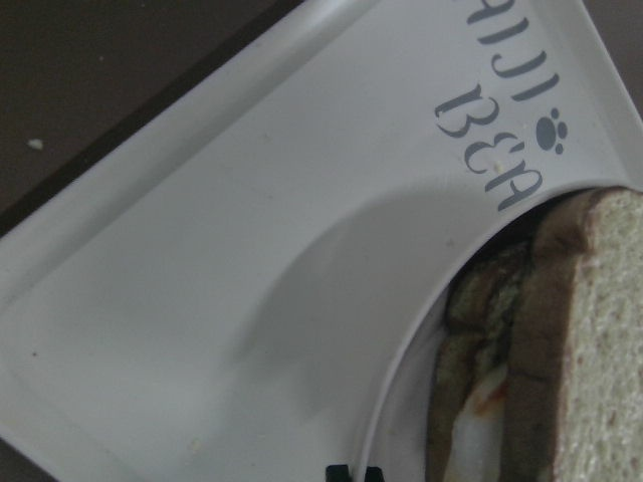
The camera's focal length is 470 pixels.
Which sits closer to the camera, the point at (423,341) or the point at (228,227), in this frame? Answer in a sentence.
Of the point at (423,341) and the point at (228,227), the shallower in depth is the point at (228,227).
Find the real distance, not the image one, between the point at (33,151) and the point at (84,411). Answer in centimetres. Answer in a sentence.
The point at (33,151) and the point at (84,411) sit about 8.3 cm from each other.
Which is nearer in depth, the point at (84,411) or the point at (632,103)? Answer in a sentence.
Weighing the point at (84,411) against the point at (632,103) for camera distance, the nearer is the point at (84,411).
